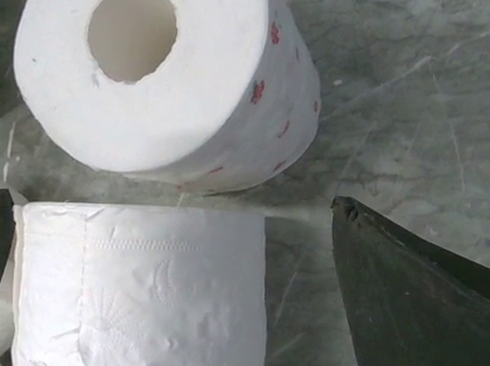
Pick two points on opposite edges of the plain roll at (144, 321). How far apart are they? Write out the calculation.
Physical span ≈ 10.4 cm
Endpoints: (17, 321), (265, 321)
Span in the image = 265 − 17 = 248 px
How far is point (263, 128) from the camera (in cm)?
22.3
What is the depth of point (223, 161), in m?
0.222
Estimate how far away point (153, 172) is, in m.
0.205
